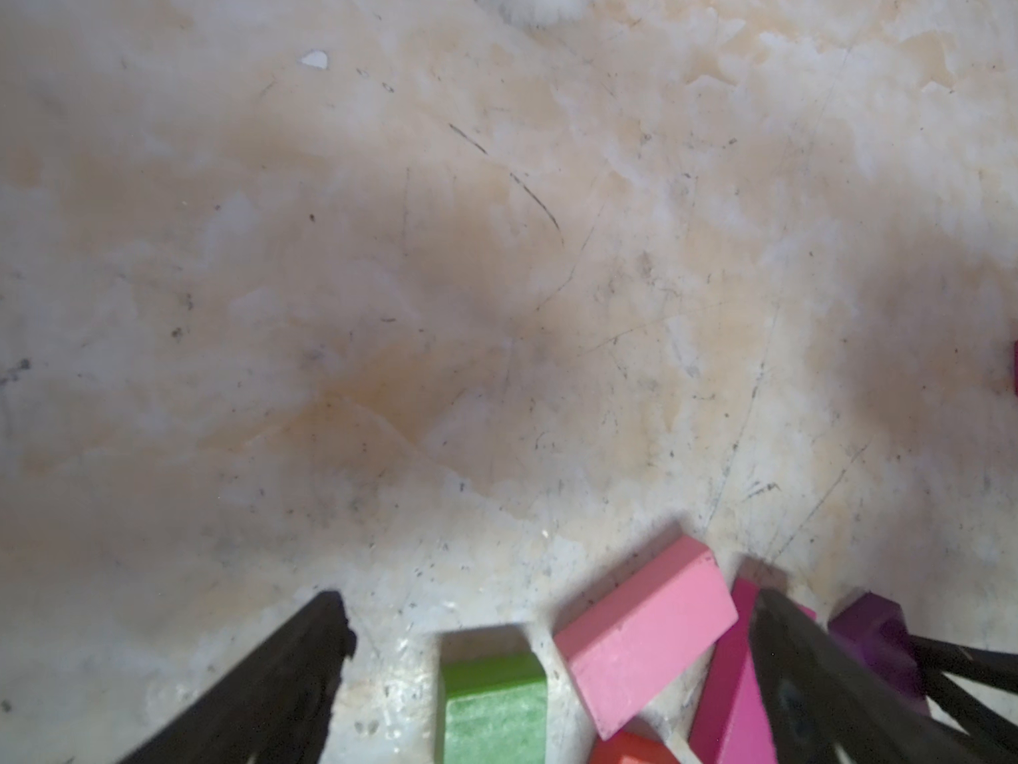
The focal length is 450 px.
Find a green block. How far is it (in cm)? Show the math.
Pixel: (494, 705)
Edge pixels: (442, 705), (547, 705)
Size in pixels = 547 - 442 = 105 px
Actual size ≈ 3.1 cm
Depth = focal length × actual size / size in pixels = 450 × 3.1 / 105 = 13.3 cm
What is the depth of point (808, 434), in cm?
19.2
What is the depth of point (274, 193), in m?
0.13
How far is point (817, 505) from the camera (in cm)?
19.2
